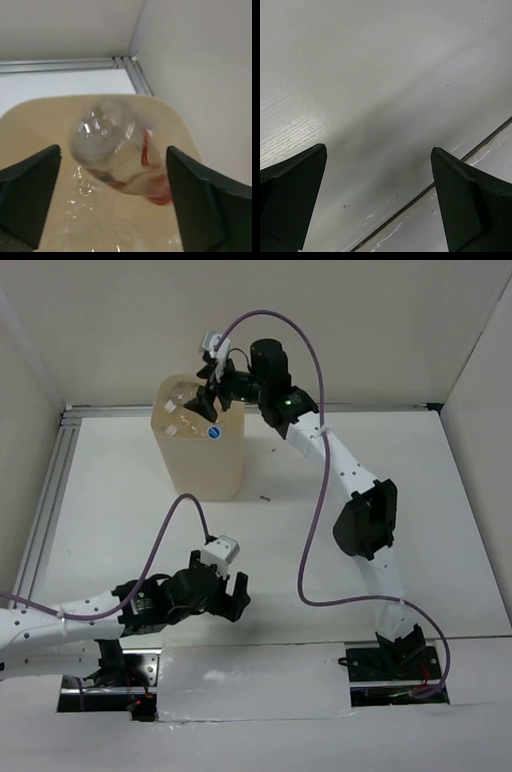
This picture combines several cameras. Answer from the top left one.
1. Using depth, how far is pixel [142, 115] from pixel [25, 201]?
I get 18.7cm.
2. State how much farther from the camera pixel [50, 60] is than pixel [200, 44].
16.4cm behind.
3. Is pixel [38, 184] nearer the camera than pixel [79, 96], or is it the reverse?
Going with pixel [38, 184].
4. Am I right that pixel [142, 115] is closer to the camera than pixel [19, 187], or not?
No
